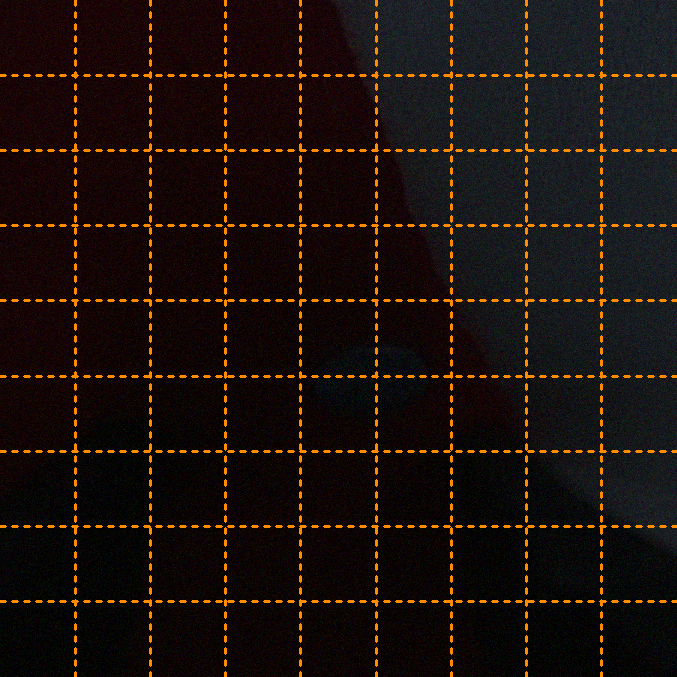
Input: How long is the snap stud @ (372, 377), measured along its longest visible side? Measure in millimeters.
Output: Approximately 15 mm
